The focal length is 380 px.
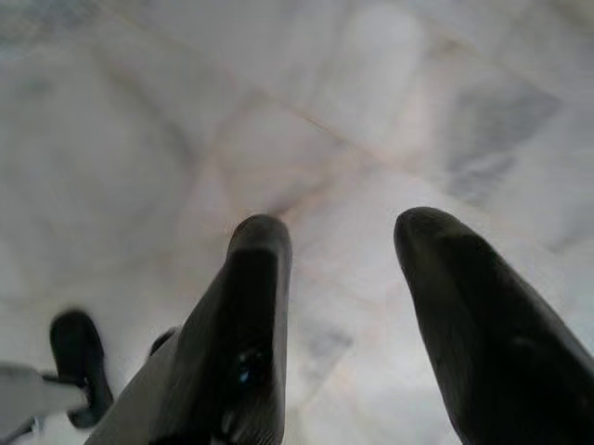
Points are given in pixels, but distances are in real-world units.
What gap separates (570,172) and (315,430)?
677 mm

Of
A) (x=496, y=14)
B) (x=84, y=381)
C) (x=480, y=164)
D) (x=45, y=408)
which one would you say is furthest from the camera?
(x=496, y=14)

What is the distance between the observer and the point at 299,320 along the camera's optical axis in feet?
2.112

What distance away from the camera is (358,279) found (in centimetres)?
64.8

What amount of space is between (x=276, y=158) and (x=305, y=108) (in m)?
0.103

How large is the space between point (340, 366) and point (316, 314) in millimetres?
98

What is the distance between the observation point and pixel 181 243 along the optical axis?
0.641 m

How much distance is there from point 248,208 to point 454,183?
1.201ft

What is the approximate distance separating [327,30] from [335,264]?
0.424m

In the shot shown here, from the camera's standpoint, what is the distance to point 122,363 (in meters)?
0.625

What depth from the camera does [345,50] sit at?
0.674 meters

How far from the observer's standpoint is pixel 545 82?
783 mm

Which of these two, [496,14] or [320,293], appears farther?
[496,14]

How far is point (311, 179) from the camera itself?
65.4 cm

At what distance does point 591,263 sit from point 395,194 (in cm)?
39.3

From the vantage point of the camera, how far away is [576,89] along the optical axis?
2.606 feet

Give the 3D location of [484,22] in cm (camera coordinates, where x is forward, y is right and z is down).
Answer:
(79.2, 39.7, -42.2)

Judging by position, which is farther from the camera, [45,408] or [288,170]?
[288,170]

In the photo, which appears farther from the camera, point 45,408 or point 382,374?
point 382,374

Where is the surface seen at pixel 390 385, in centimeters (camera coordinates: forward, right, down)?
(64.1, 15.9, 28.4)

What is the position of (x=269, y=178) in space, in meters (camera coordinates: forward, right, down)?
(0.652, -0.049, -0.072)

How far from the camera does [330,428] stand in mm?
636

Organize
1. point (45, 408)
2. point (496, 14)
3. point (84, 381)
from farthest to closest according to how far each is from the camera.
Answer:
1. point (496, 14)
2. point (84, 381)
3. point (45, 408)
